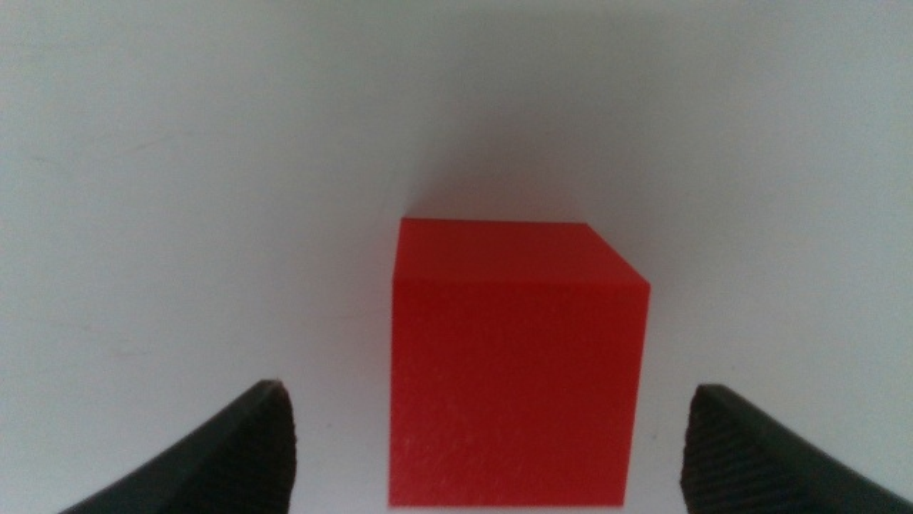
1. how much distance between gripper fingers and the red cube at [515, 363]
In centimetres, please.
about 1.4 centimetres
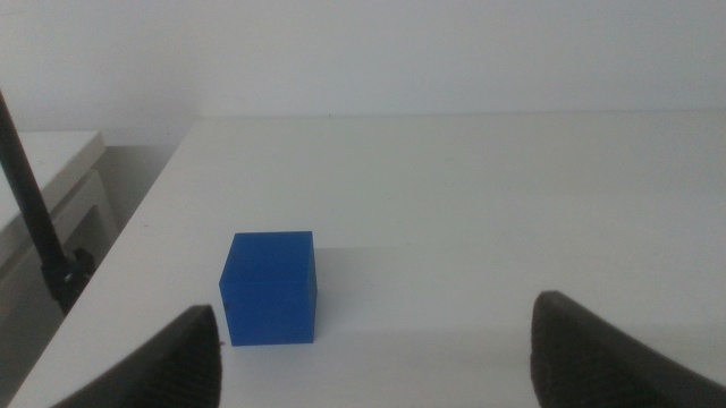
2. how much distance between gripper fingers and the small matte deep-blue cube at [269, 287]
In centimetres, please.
about 19.2 centimetres
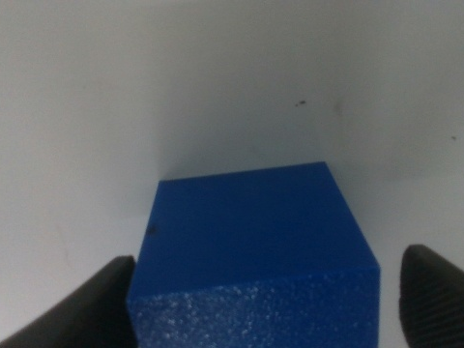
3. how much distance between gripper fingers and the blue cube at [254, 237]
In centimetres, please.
about 2.3 centimetres
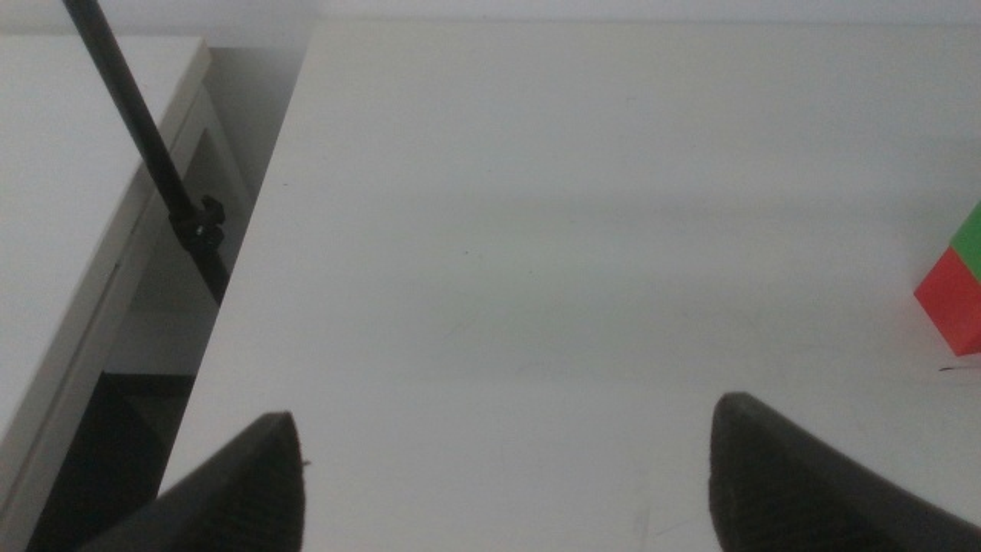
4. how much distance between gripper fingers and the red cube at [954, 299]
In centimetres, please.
about 39.7 centimetres
